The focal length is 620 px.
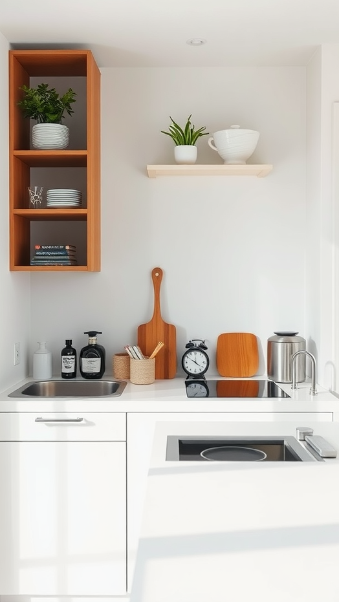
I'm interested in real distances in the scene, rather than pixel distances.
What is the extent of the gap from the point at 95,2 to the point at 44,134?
706 millimetres

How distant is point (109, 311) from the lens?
3.33 metres

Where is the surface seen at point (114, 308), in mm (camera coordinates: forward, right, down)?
(3328, -299, 38)

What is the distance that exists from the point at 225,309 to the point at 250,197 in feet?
2.02

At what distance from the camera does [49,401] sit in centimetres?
271

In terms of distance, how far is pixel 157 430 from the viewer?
2.11 meters

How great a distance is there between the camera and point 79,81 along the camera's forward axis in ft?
10.8

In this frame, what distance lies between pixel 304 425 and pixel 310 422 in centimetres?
9

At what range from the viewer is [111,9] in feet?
8.32

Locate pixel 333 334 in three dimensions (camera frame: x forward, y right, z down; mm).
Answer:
(3006, 801, 164)

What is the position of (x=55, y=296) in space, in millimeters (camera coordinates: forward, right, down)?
(3327, -617, -25)

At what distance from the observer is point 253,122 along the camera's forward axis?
3282mm

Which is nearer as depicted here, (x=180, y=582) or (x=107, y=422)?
(x=180, y=582)

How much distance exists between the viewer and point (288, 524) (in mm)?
1300

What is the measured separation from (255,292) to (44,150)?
1315mm

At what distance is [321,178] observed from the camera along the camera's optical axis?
2993 millimetres

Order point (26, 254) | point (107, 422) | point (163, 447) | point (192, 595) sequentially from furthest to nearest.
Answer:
1. point (26, 254)
2. point (107, 422)
3. point (163, 447)
4. point (192, 595)

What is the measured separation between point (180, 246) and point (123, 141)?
0.64 meters

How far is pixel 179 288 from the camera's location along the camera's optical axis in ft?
10.9

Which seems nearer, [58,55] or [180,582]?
[180,582]

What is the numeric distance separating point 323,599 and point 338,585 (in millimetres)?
54

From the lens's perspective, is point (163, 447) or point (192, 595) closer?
point (192, 595)

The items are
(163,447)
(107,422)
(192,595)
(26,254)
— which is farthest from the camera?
(26,254)
